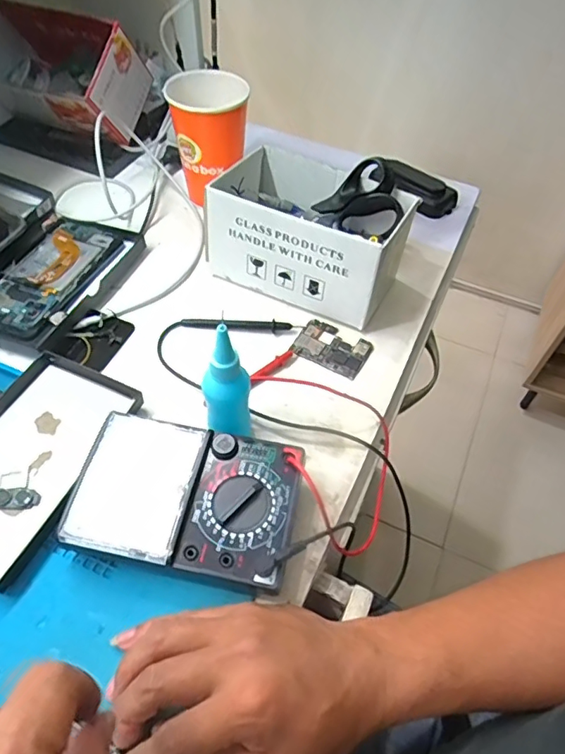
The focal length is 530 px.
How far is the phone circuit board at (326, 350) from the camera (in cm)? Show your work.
Endpoints: (299, 333), (365, 363)
True size ≈ 6.8 cm
Apparent size = √((365 - 299)² + (363 - 333)²) = 72 px
Depth = focal length · true size / apparent size = 530 · 6.8 / 72 = 50.1 cm
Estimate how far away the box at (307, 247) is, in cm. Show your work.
Endpoints: (205, 195), (399, 265)
True size ≈ 20.3 cm
Apparent size = √((399 - 205)² + (265 - 195)²) = 206 px
Depth = focal length · true size / apparent size = 530 · 20.3 / 206 = 52.2 cm
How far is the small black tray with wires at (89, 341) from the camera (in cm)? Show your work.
Endpoints: (44, 346), (134, 327)
True size ≈ 8.6 cm
Apparent size = √((134 - 44)² + (346 - 327)²) = 92 px
Depth = focal length · true size / apparent size = 530 · 8.6 / 92 = 49.5 cm
